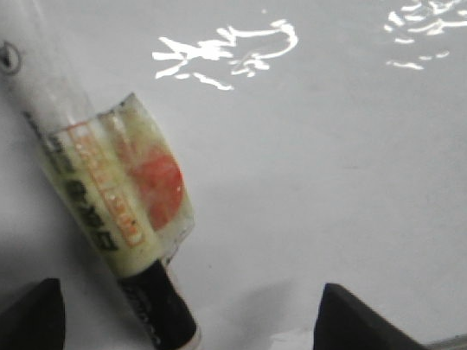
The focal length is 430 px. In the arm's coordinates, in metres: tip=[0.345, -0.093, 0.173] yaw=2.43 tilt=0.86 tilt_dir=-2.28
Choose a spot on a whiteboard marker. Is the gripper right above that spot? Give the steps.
Whiteboard marker: at (110, 166)
Spot straight below the gripper: (190, 315)
Error right in the image ≈ -0.021 m
Error up in the image ≈ 0.027 m
Image right, in the arm's axes = (cos(yaw), sin(yaw)) = (cos(2.43), sin(2.43)) = (-0.757, 0.653)
Image up, in the arm's axes = (-sin(yaw), cos(yaw)) = (-0.653, -0.757)
Move = error right × image right + error up × image up = -0.021 × (-0.757, 0.653) + 0.027 × (-0.653, -0.757) = (-0.002, -0.034) m
Target = tip + move = (0.345, -0.093) + (-0.002, -0.034) = (0.343, -0.127) m
Distance to move = √((-0.002)² + (-0.034)²) = 0.034 m
Lined up (within 0.02 m)? 0.034 ≥ 0.02, so no
